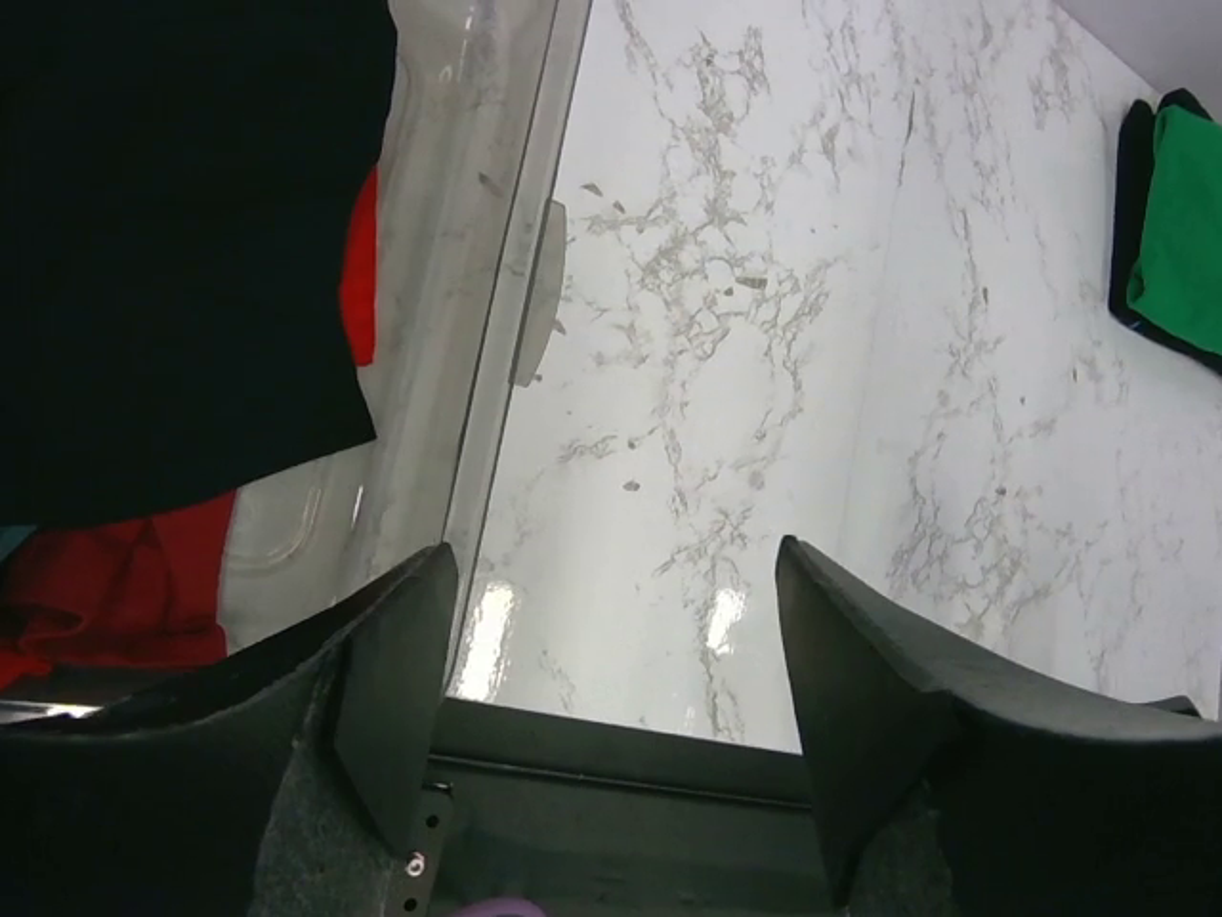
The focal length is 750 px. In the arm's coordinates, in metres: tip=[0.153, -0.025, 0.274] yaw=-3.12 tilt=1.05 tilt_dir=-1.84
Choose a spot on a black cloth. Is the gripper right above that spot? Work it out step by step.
Black cloth: at (193, 142)
Going straight down, the gripper lands at: (391, 547)
Error right in the image ≈ -0.094 m
Error up in the image ≈ 0.163 m
Image right, in the arm's axes = (cos(yaw), sin(yaw)) = (cos(-3.12), sin(-3.12)) = (-1.000, -0.022)
Image up, in the arm's axes = (-sin(yaw), cos(yaw)) = (0.022, -1.000)
Move = error right · image right + error up · image up = -0.094 · (-1.000, -0.022) + 0.163 · (0.022, -1.000) = (0.098, -0.161) m
Target = tip + move = (0.153, -0.025) + (0.098, -0.161) = (0.251, -0.186) m
Distance to move = √(0.098² + (-0.161)²) = 0.188 m
Lined up (within 0.02 m)? 0.188 ≥ 0.02, so no
